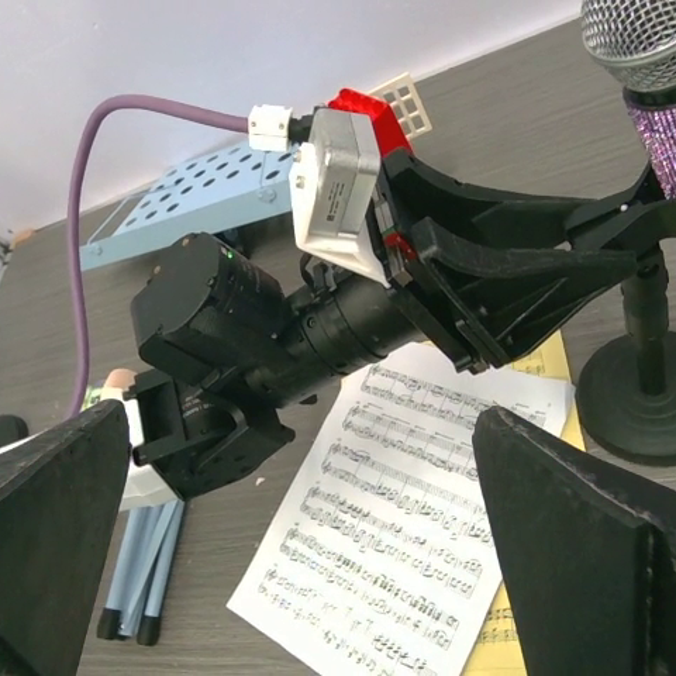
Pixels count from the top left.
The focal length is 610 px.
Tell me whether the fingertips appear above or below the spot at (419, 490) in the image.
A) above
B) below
A

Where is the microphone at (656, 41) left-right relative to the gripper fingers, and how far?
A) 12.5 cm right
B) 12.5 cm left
A

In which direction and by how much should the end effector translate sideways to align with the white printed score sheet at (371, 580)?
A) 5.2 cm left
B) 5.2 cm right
B

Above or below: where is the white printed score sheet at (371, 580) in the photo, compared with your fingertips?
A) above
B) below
B

